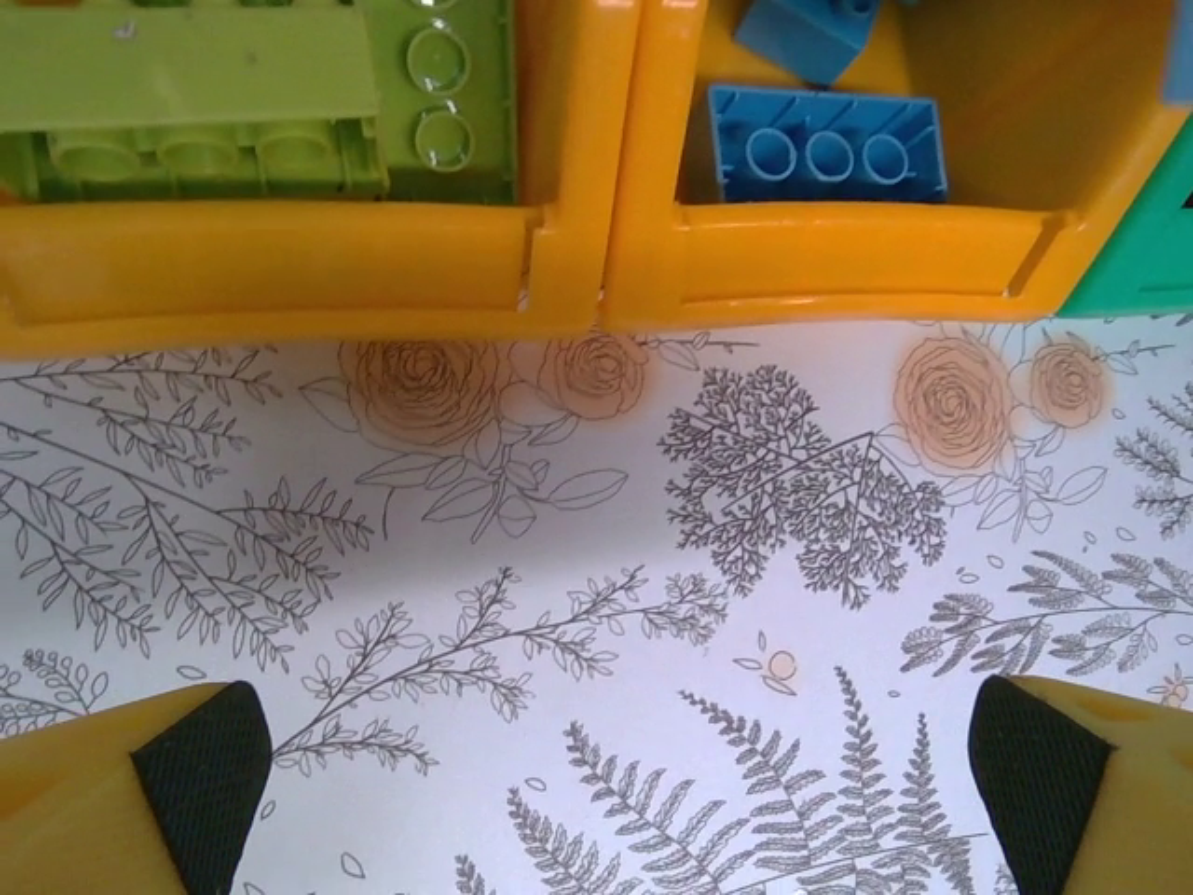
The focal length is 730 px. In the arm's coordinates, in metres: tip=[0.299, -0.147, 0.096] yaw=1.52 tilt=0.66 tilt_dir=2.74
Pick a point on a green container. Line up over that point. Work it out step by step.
Green container: pixel (1141, 275)
Going straight down, the gripper lands at: (525, 647)
Gap right in the picture ≈ 0.147 m
Gap up in the picture ≈ 0.088 m
Picture right, in the arm's axes = (cos(yaw), sin(yaw)) = (cos(1.52), sin(1.52)) = (0.051, 0.999)
Picture up, in the arm's axes = (-sin(yaw), cos(yaw)) = (-0.999, 0.051)
Move = gap right × picture right + gap up × picture up = 0.147 × (0.051, 0.999) + 0.088 × (-0.999, 0.051) = (-0.080, 0.151) m
Target = tip + move = (0.299, -0.147) + (-0.080, 0.151) = (0.219, 0.004) m
Distance to move = √((-0.080)² + 0.151²) = 0.171 m
Lined up to begin with (within 0.02 m)? 0.171 ≥ 0.02, so no
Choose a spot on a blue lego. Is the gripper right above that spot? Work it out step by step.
Blue lego: pixel (785, 144)
Going straight down, the gripper lands at: (525, 647)
Gap right in the picture ≈ 0.059 m
Gap up in the picture ≈ 0.119 m
Picture right, in the arm's axes = (cos(yaw), sin(yaw)) = (cos(1.52), sin(1.52)) = (0.051, 0.999)
Picture up, in the arm's axes = (-sin(yaw), cos(yaw)) = (-0.999, 0.051)
Move = gap right × picture right + gap up × picture up = 0.059 × (0.051, 0.999) + 0.119 × (-0.999, 0.051) = (-0.116, 0.065) m
Target = tip + move = (0.299, -0.147) + (-0.116, 0.065) = (0.183, -0.082) m
Distance to move = √((-0.116)² + 0.065²) = 0.133 m
Lined up (within 0.02 m)? 0.133 ≥ 0.02, so no
